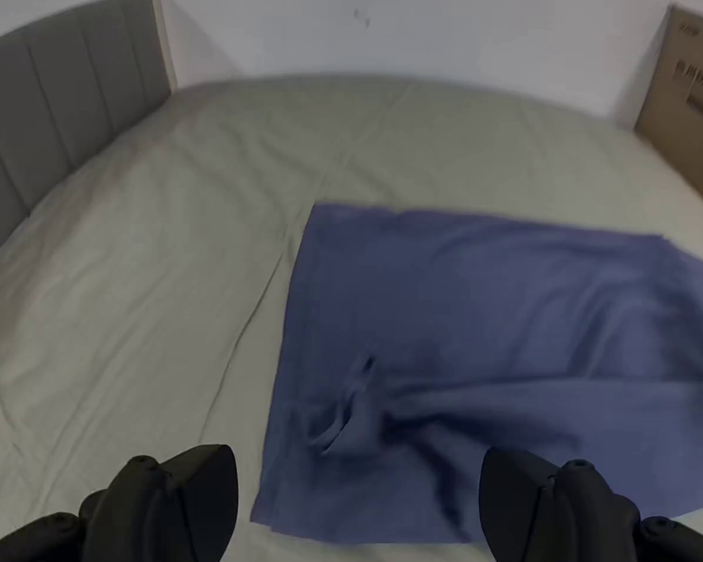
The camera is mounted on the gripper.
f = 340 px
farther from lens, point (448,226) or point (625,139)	point (625,139)
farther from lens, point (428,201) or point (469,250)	point (428,201)
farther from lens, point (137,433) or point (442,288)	point (442,288)
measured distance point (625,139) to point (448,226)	813 mm
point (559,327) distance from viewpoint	263 mm
